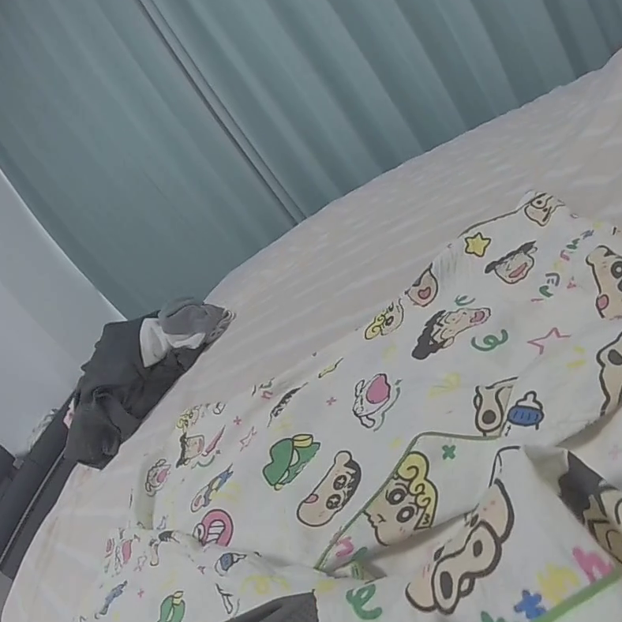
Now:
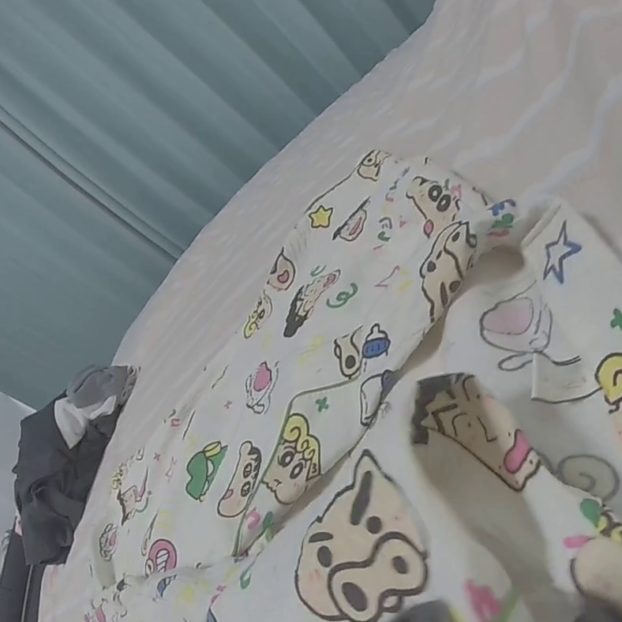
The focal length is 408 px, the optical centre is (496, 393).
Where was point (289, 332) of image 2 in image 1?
[419, 354]
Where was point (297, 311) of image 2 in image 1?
[433, 335]
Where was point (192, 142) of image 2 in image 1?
[341, 118]
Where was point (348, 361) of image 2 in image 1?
[486, 415]
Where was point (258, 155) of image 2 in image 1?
[399, 145]
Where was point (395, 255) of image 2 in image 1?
[556, 316]
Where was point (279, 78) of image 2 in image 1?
[440, 82]
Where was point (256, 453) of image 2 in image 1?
[354, 469]
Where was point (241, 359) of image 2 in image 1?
[356, 359]
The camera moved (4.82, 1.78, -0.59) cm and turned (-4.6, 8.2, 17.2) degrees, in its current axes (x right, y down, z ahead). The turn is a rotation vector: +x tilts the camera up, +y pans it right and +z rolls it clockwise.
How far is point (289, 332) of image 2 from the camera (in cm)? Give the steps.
Same point in image 1: (419, 354)
Lens distortion: too large to triangulate
Depth ~ 27.5 cm
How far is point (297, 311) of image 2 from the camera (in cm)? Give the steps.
Same point in image 1: (433, 335)
Lens distortion: too large to triangulate
Depth ~ 27.9 cm
